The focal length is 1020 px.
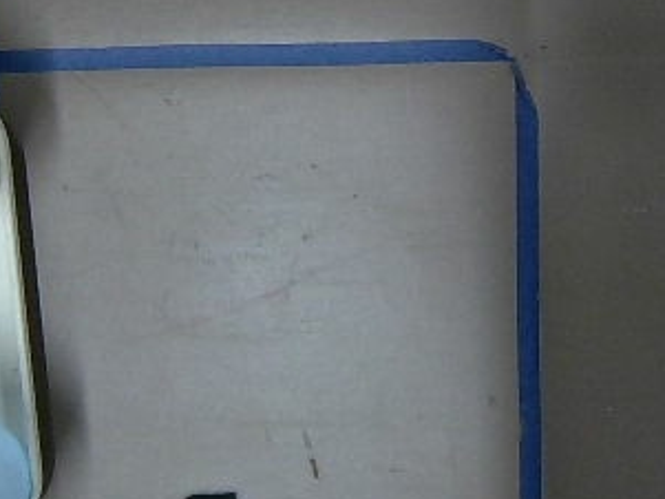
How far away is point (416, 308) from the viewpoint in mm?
477

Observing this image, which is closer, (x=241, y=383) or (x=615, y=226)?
(x=615, y=226)

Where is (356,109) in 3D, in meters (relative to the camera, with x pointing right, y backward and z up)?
(0.011, -0.458, 0.063)

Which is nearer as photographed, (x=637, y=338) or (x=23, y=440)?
(x=637, y=338)

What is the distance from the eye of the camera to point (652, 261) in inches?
17.99

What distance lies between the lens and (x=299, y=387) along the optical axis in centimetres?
49.4

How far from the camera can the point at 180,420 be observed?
506 mm

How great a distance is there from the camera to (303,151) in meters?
0.467

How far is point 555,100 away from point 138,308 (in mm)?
214

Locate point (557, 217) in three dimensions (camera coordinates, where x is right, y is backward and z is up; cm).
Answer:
(10.2, -45.8, 1.4)

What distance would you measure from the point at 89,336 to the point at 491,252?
19.0 cm

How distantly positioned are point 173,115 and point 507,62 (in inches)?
5.96

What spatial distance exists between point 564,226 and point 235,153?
15.3 cm

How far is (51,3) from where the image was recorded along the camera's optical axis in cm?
46.6

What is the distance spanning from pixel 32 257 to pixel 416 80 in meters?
0.195

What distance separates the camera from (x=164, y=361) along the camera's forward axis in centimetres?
50.0

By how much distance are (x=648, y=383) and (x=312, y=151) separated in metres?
0.189

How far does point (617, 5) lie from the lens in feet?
1.414

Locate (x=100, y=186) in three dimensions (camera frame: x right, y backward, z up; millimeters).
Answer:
(-104, -484, 29)

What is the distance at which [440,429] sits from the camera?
49.0cm

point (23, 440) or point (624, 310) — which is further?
point (23, 440)
